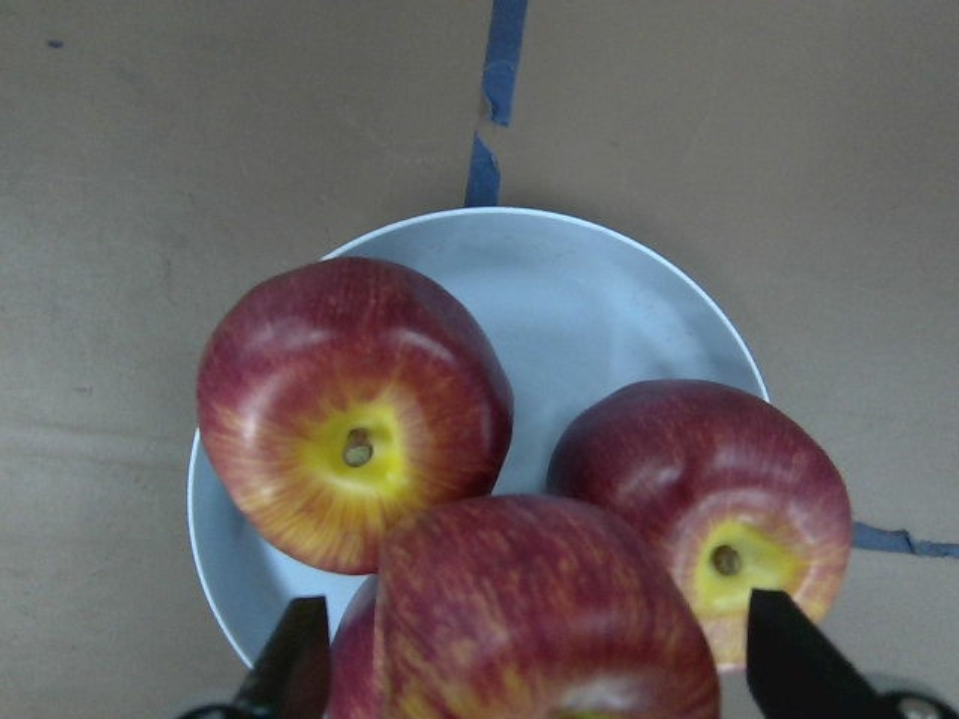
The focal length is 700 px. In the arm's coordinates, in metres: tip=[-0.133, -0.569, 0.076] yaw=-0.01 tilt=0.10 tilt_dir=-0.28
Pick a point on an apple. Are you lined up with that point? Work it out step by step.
Apple: at (540, 601)
Spot straight below the gripper: (498, 502)
Gap right in the picture ~ -0.005 m (measured parallel to the ground, though from here the point appears right of the landing spot)
Gap up in the picture ~ 0.025 m (measured parallel to the ground, though from here the point appears below the landing spot)
Picture right, in the arm's axes = (cos(yaw), sin(yaw)) = (cos(-0.01), sin(-0.01)) = (1.000, -0.010)
Picture up, in the arm's axes = (-sin(yaw), cos(yaw)) = (0.010, 1.000)
Move = gap right * picture right + gap up * picture up = -0.005 * (1.000, -0.010) + 0.025 * (0.010, 1.000) = (-0.005, 0.025) m
Goal = tip + move = (-0.133, -0.569) + (-0.005, 0.025) = (-0.138, -0.544) m
Length of the move = sqrt((-0.005)**2 + 0.025**2) = 0.025 m
Lined up (within 0.02 m)? 0.025 >= 0.02, so no
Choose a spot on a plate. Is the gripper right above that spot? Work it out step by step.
Plate: at (585, 300)
Spot straight below the gripper: (498, 502)
Gap right in the picture ~ 0.027 m
Gap up in the picture ~ 0.069 m
Picture right, in the arm's axes = (cos(yaw), sin(yaw)) = (cos(-0.01), sin(-0.01)) = (1.000, -0.010)
Picture up, in the arm's axes = (-sin(yaw), cos(yaw)) = (0.010, 1.000)
Move = gap right * picture right + gap up * picture up = 0.027 * (1.000, -0.010) + 0.069 * (0.010, 1.000) = (0.028, 0.069) m
Goal = tip + move = (-0.133, -0.569) + (0.028, 0.069) = (-0.105, -0.500) m
Length of the move = sqrt(0.028**2 + 0.069**2) = 0.074 m
Lined up (within 0.02 m)? 0.074 >= 0.02, so no
